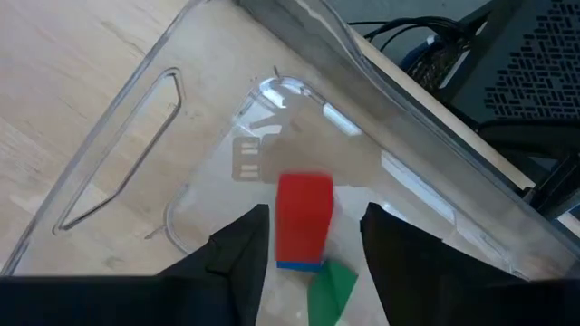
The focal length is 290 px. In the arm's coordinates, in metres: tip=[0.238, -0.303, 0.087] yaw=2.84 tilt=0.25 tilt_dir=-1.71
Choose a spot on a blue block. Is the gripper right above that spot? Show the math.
Blue block: at (294, 265)
Spot straight below the gripper: (312, 181)
Error right in the picture ≈ -0.011 m
Error up in the picture ≈ -0.060 m
Picture right, in the arm's axes = (cos(yaw), sin(yaw)) = (cos(2.84), sin(2.84)) = (-0.955, 0.297)
Picture up, in the arm's axes = (-sin(yaw), cos(yaw)) = (-0.297, -0.955)
Move = error right × picture right + error up × picture up = -0.011 × (-0.955, 0.297) + (-0.060) × (-0.297, -0.955) = (0.028, 0.054) m
Goal = tip + move = (0.238, -0.303) + (0.028, 0.054) = (0.266, -0.249) m
Length of the move = √(0.028² + 0.054²) = 0.061 m
Lined up (within 0.02 m)? 0.061 ≥ 0.02, so no
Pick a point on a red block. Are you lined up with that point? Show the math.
Red block: at (304, 218)
Spot straight below the gripper: (312, 181)
Error right in the picture ≈ -0.005 m
Error up in the picture ≈ -0.022 m
Picture right, in the arm's axes = (cos(yaw), sin(yaw)) = (cos(2.84), sin(2.84)) = (-0.955, 0.297)
Picture up, in the arm's axes = (-sin(yaw), cos(yaw)) = (-0.297, -0.955)
Move = error right × picture right + error up × picture up = -0.005 × (-0.955, 0.297) + (-0.022) × (-0.297, -0.955) = (0.011, 0.020) m
Goal = tip + move = (0.238, -0.303) + (0.011, 0.020) = (0.249, -0.283) m
Length of the move = √(0.011² + 0.020²) = 0.023 m
Lined up (within 0.02 m)? 0.023 ≥ 0.02, so no
